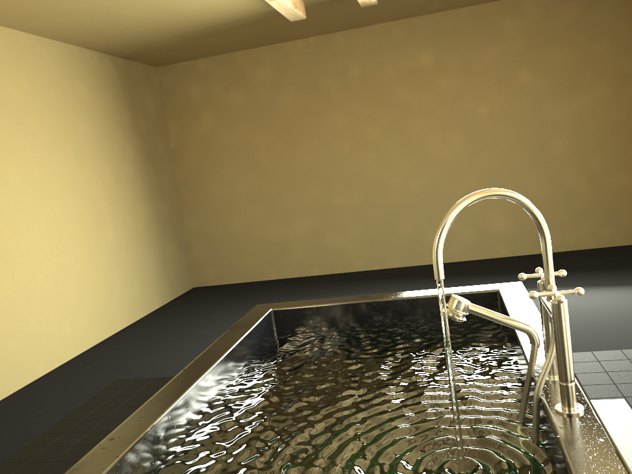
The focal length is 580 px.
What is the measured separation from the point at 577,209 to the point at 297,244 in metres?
3.04

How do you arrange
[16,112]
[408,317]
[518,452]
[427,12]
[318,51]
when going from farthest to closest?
[318,51] > [427,12] > [16,112] > [408,317] > [518,452]

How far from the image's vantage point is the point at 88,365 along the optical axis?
14.7ft

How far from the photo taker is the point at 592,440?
1039 millimetres

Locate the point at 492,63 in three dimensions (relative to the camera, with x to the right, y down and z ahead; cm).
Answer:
(183, -180, 594)

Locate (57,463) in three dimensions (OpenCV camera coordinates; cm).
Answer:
(-130, 114, 291)

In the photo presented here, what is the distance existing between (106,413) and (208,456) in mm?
2327

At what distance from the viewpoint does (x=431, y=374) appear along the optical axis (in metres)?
1.73

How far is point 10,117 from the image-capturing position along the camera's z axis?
4.33m

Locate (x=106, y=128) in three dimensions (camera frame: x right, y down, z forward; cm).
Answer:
(-204, -105, 557)

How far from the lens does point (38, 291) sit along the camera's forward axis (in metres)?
4.44

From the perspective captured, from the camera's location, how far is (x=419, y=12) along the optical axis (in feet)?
19.1

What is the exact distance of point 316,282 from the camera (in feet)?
20.8

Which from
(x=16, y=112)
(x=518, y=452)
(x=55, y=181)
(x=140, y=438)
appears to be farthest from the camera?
(x=55, y=181)

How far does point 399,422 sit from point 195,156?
18.9ft

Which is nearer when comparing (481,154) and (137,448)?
(137,448)

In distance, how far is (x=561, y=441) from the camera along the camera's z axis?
3.44ft

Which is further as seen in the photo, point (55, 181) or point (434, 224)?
point (434, 224)

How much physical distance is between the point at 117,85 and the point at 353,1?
254cm

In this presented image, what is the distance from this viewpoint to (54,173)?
4766 millimetres

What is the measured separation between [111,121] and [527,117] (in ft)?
13.9

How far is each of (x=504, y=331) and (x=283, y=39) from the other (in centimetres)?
499

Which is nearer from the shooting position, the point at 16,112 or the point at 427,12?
the point at 16,112
